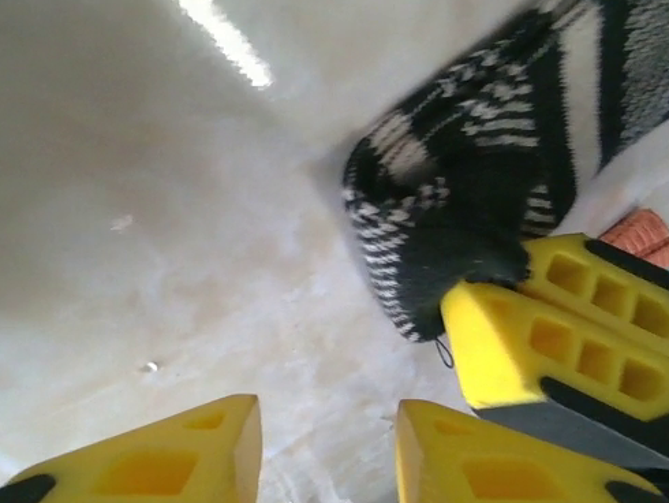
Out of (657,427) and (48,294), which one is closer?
(48,294)

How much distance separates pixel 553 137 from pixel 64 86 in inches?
4.41

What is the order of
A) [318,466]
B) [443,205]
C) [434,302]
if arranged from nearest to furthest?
[443,205]
[434,302]
[318,466]

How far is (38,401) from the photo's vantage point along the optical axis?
10.9cm

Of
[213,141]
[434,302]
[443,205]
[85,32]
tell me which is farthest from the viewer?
[434,302]

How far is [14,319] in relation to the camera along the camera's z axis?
9.2cm

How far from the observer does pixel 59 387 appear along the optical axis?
11.0 cm

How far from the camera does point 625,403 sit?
13.2cm

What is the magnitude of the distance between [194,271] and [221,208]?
0.052 feet

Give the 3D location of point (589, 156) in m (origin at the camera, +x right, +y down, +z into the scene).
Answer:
(0.072, -0.027, 0.151)

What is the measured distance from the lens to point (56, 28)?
0.215ft

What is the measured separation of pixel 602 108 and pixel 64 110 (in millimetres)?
127

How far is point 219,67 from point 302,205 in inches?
1.56

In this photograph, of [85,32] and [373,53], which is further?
[373,53]

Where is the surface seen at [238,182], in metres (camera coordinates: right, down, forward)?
(-0.018, -0.013, 0.100)

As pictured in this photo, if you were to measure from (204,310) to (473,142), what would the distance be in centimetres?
7.0

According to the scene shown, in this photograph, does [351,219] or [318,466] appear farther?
[318,466]

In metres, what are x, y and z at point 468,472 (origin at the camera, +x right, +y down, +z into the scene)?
(0.017, 0.028, 0.070)

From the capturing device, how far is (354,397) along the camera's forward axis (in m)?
0.21

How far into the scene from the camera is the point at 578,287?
15.0cm

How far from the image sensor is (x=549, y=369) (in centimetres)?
13.6

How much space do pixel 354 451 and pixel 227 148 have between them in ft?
0.64

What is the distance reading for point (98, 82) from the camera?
7.3 centimetres
